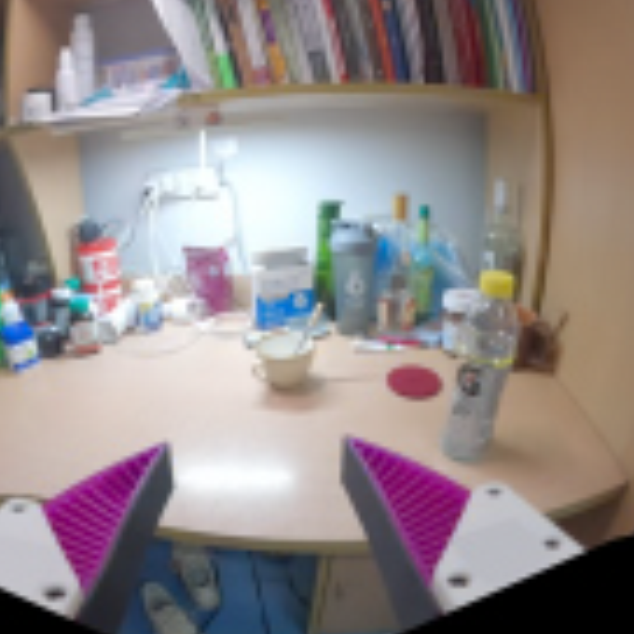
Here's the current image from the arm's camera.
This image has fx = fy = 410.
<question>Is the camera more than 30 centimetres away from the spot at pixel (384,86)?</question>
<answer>yes</answer>
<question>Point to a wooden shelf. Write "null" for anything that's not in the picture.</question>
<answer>(291,95)</answer>
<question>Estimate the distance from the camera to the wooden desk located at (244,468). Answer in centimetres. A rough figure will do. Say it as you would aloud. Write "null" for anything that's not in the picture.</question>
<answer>forty-eight centimetres</answer>
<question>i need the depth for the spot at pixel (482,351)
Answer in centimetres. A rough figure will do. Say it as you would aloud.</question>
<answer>forty-three centimetres</answer>
